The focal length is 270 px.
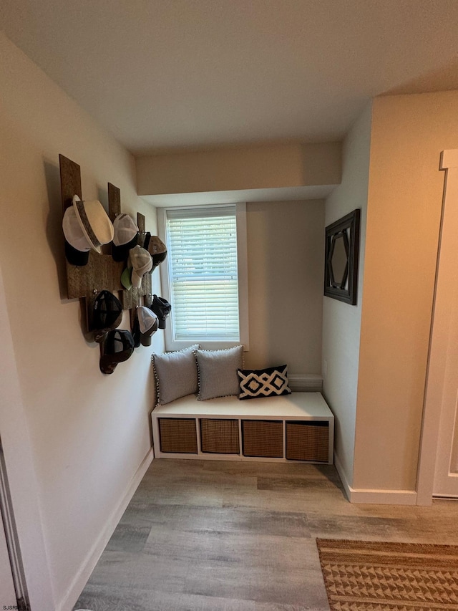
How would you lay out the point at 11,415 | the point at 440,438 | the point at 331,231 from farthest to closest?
the point at 331,231 → the point at 440,438 → the point at 11,415

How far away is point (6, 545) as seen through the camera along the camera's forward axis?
104 centimetres

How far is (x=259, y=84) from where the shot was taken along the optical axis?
134 centimetres

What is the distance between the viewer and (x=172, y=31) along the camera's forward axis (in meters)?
1.03

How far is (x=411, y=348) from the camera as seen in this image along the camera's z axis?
1647mm

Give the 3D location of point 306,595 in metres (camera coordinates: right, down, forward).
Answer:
(0.38, 1.41, 1.32)

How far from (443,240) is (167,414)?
7.42 ft

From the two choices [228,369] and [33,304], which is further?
[228,369]

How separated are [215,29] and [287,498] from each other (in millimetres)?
2567

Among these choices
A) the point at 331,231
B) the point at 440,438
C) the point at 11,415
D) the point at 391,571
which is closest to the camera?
the point at 11,415

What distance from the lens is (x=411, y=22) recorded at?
3.33 feet

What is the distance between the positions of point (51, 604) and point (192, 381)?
150 centimetres

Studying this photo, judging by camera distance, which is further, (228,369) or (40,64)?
(228,369)

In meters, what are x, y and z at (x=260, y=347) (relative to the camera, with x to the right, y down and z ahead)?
(0.30, 0.40, 2.64)

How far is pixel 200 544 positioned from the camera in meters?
1.58

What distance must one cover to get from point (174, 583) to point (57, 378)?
3.97ft

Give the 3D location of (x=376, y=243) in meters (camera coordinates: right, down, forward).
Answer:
(0.85, -0.36, 1.57)

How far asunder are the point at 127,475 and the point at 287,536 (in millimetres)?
1106

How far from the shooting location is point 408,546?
154cm

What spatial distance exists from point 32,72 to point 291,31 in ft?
3.51

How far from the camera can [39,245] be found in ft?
3.80

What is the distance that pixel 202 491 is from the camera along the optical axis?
1970 mm

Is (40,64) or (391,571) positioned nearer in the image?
(40,64)
